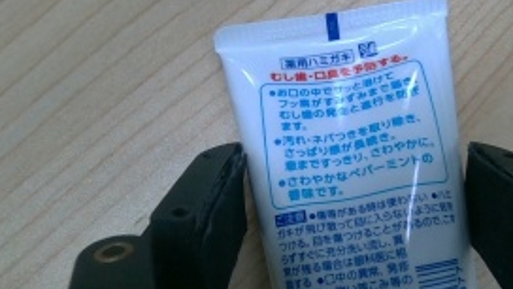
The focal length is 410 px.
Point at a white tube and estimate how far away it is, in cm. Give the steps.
Location: (353, 197)
Opposite edges: (257, 206), (463, 184)
Apparent size = sqrt((463 - 257)^2 + (206 - 184)^2) = 207 px
True size: about 4.4 cm
Distance from the camera = focal length * true size / apparent size = 410 * 4.4 / 207 = 8.7 cm
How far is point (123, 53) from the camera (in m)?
0.11
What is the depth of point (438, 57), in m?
0.09
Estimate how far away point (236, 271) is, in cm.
11.1
